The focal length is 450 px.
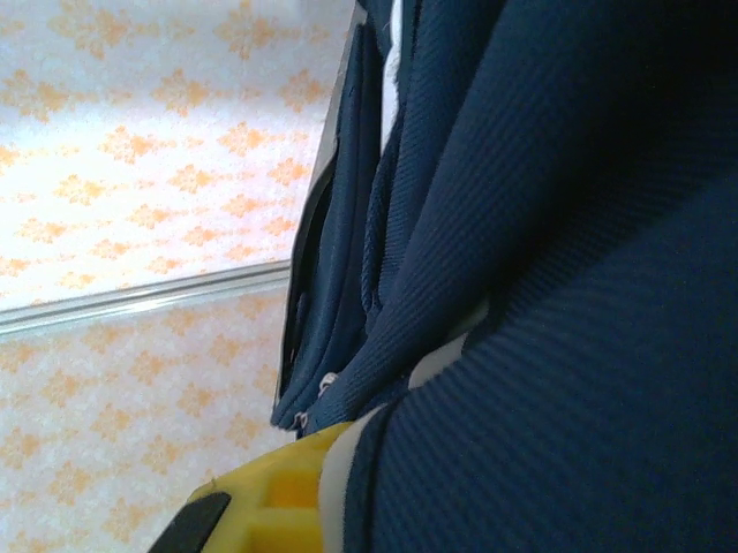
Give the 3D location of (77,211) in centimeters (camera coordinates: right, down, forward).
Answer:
(-36.2, -7.5, 54.7)

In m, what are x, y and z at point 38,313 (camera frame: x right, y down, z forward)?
(-0.534, 0.066, 0.711)

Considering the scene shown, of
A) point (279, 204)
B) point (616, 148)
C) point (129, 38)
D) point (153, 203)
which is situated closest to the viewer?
point (616, 148)

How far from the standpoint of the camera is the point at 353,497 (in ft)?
0.205

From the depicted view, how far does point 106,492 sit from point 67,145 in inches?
19.78

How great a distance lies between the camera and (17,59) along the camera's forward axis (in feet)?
1.192

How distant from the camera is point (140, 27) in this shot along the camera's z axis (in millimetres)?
372

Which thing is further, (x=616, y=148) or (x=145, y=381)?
(x=145, y=381)

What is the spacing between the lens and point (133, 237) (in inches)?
25.01

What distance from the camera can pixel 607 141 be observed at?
61 mm

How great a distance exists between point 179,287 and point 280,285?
180 millimetres

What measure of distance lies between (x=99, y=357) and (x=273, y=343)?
0.921ft

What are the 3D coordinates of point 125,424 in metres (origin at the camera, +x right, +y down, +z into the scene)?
(-0.389, 0.238, 0.700)

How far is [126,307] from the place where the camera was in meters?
0.755

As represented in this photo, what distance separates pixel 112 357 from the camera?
28.95 inches

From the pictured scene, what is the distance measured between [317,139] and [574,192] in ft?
1.790

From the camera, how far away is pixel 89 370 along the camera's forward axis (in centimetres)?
71.8

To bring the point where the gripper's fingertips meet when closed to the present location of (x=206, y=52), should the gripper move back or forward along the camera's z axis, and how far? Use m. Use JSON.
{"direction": "forward", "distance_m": 0.320}

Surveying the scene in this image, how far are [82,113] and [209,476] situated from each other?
0.545 meters

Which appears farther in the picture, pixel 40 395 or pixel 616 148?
pixel 40 395

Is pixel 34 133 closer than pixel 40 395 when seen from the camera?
Yes

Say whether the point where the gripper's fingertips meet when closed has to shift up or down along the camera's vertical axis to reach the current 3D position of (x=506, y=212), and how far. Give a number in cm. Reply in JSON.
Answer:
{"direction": "up", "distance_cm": 4.4}

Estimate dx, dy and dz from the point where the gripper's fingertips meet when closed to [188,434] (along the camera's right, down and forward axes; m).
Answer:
(-0.297, 0.225, 0.624)

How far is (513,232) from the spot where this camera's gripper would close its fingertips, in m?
0.052

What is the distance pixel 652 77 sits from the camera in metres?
0.057

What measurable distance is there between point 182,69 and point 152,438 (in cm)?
55.7

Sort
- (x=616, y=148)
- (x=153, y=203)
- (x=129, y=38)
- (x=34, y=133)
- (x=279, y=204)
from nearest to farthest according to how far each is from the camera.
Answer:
1. (x=616, y=148)
2. (x=129, y=38)
3. (x=34, y=133)
4. (x=153, y=203)
5. (x=279, y=204)
